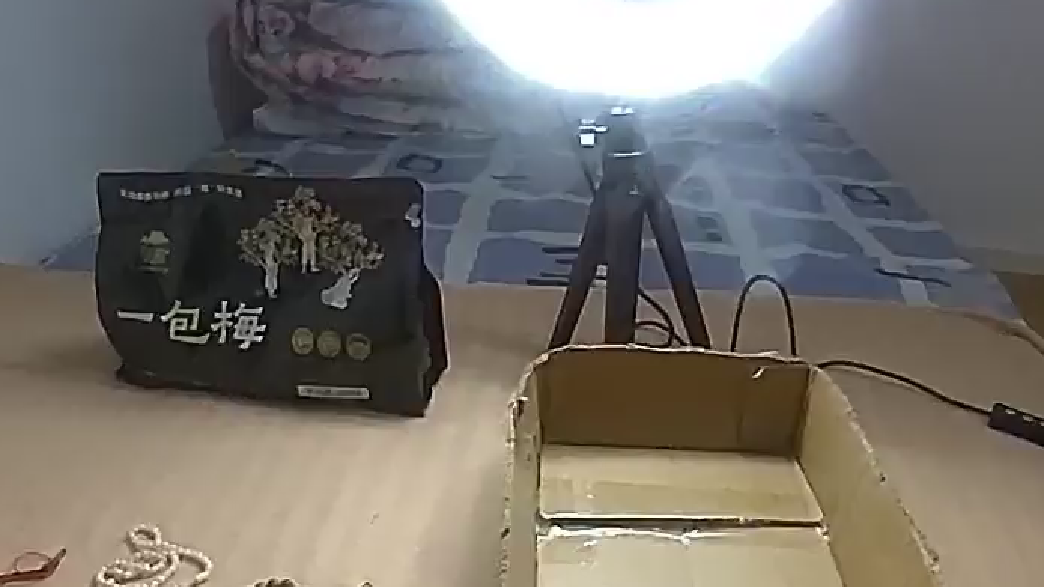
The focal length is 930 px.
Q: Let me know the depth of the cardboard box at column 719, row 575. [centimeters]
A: 44.1
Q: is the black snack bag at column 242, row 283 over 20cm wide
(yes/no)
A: No.
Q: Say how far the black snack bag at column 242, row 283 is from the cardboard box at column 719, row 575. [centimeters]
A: 34.9
